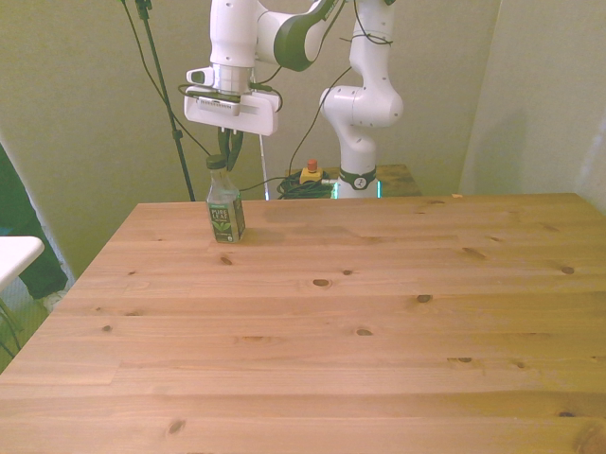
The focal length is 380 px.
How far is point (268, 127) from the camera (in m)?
0.766
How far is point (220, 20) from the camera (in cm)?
67.1
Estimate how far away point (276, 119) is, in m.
0.775
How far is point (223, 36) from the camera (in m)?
0.681
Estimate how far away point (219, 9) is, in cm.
66.5
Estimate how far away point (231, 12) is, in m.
0.662
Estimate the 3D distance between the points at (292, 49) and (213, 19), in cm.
15.0
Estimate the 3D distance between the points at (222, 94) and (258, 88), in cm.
7.3
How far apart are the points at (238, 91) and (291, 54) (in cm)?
12.3
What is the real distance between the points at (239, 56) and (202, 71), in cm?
8.5
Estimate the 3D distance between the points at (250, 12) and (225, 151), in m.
0.277
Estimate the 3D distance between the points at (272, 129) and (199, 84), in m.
0.169
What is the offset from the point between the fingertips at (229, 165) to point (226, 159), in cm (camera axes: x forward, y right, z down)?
-1.5, -0.3, -1.0
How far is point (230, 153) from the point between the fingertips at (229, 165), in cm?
3.5
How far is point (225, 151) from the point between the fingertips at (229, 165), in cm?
3.6
